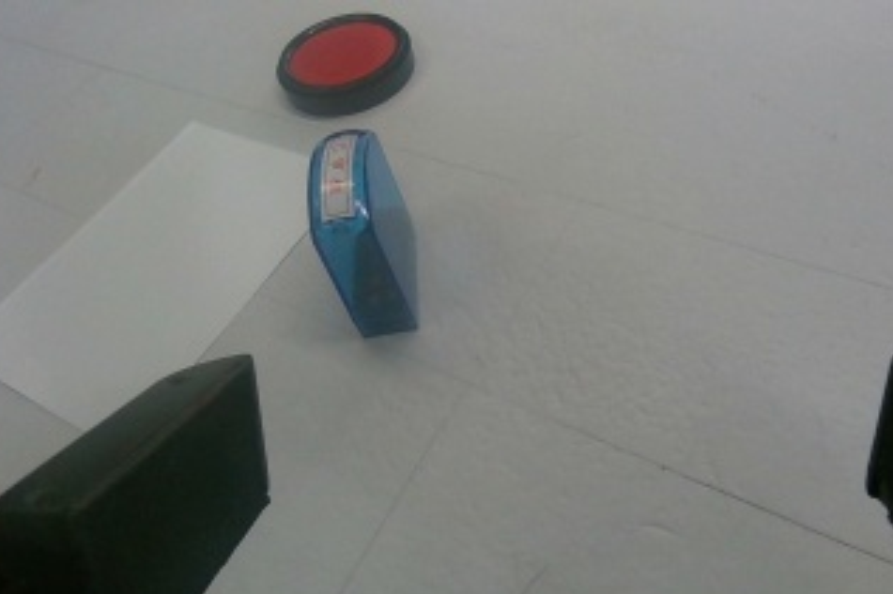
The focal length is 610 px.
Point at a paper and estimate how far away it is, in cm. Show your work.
Position in the image: (114, 316)
Edges: (27, 396), (288, 152)
Apparent size = sqrt((288 - 27)^2 + (396 - 152)^2) = 357 px
Real size: about 14.7 cm
Depth = focal length * real size / apparent size = 610 * 14.7 / 357 = 25.1 cm
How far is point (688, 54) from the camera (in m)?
0.288
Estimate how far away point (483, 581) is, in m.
0.173
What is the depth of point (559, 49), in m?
0.303
